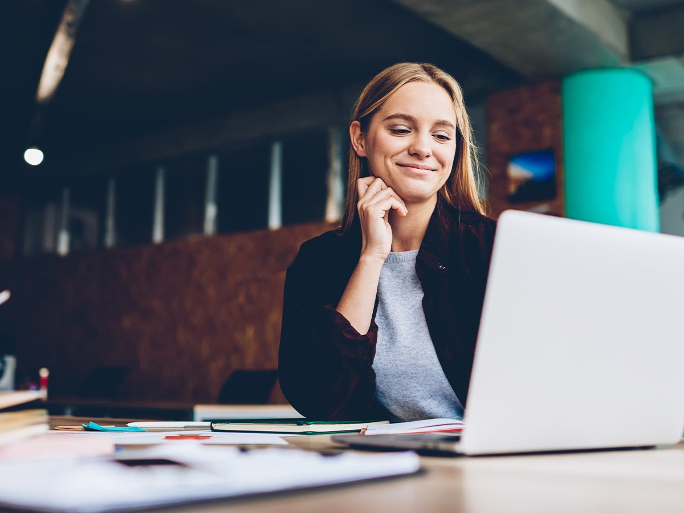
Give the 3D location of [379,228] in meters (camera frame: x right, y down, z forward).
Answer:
(0.07, -0.05, 1.45)

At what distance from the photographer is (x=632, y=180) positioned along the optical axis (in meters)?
5.15

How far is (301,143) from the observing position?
7634mm

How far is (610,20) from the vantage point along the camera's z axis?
206 inches

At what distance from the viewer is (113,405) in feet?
15.2

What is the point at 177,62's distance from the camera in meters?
6.65

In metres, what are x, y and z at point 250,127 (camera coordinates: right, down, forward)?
(-0.95, -1.34, 7.66)

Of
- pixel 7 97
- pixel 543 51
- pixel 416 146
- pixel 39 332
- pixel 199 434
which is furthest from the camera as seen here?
pixel 39 332

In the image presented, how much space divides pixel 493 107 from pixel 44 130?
16.8ft

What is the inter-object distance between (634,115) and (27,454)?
5.40m

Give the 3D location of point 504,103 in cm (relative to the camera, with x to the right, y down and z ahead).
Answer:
(131, -124, 596)

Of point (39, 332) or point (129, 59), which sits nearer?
point (129, 59)

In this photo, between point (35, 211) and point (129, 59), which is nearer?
point (129, 59)

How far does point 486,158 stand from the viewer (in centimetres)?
604

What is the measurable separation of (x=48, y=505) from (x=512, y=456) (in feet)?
1.76

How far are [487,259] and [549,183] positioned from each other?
168 inches

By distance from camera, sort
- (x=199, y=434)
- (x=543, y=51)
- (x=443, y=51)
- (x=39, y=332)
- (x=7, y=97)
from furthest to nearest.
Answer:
(x=39, y=332) > (x=7, y=97) > (x=443, y=51) > (x=543, y=51) > (x=199, y=434)

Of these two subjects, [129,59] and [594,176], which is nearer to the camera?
[594,176]

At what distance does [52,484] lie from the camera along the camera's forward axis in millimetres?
421

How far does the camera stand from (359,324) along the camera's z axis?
139 centimetres

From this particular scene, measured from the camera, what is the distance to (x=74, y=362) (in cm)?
867

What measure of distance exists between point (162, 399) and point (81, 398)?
1514 mm

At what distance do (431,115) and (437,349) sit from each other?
1.65 feet
